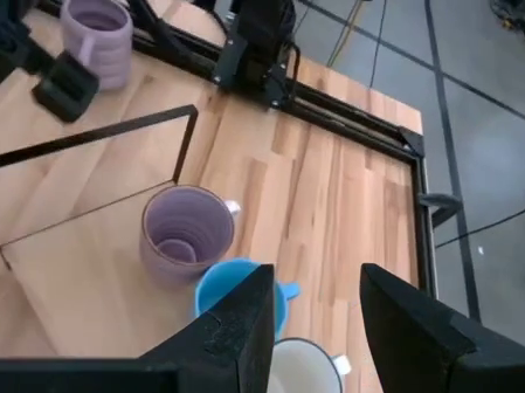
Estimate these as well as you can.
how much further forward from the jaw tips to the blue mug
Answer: 22.8 centimetres
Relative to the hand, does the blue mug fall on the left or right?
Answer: left
